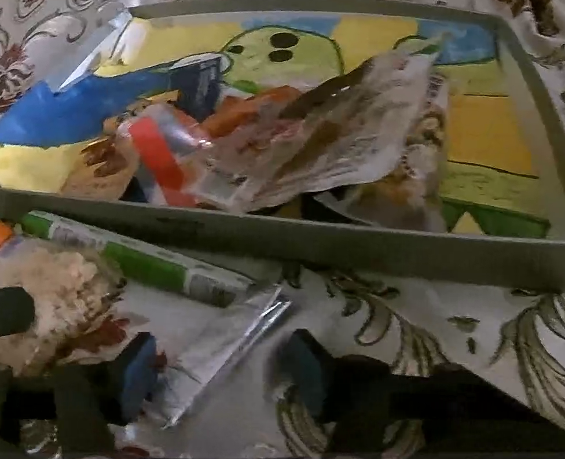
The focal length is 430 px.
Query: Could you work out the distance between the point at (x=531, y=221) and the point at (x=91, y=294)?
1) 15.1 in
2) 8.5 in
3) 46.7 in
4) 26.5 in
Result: 2
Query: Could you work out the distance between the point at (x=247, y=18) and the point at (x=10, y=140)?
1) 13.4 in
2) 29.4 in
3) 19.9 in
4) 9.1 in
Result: 4
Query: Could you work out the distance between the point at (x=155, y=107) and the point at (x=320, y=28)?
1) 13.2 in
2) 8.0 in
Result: 2
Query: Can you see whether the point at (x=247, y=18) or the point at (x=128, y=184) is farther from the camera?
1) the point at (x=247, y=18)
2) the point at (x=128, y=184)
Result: 1
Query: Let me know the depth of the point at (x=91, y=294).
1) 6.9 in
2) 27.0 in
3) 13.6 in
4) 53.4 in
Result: 1
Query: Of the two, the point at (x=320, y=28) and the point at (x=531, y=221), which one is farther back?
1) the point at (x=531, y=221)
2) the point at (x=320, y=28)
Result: 2
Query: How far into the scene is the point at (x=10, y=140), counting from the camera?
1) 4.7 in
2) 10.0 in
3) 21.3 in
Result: 2
